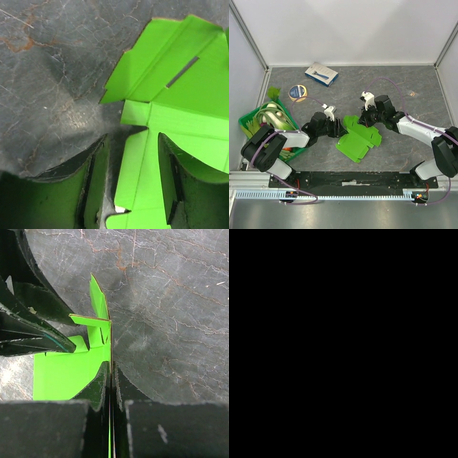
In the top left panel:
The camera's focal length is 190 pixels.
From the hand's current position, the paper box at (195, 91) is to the right.
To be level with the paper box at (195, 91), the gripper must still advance 3.2 cm.
